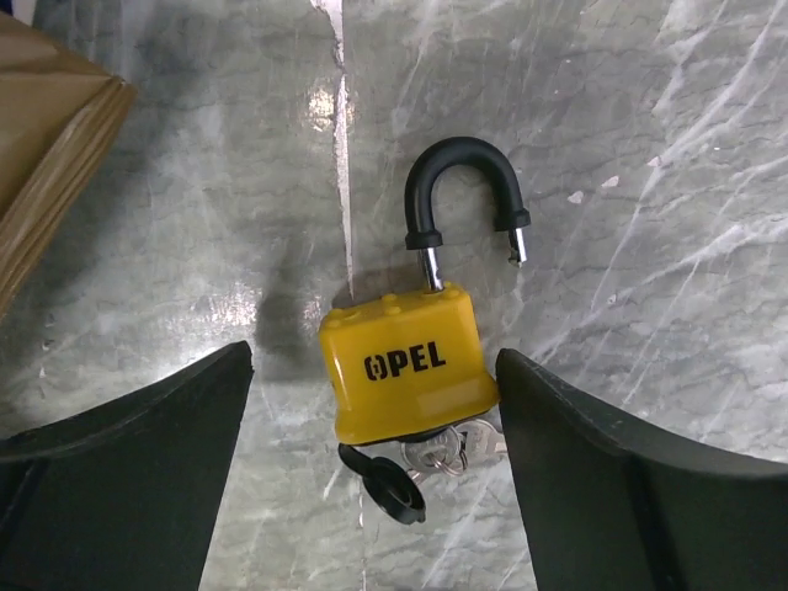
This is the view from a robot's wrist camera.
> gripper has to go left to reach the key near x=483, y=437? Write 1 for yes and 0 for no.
0
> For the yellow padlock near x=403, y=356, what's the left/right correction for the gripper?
9 mm to the right.
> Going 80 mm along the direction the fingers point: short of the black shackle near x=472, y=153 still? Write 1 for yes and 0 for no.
0
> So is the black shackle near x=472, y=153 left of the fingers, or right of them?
Right.
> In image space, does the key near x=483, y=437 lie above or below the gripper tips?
Below.
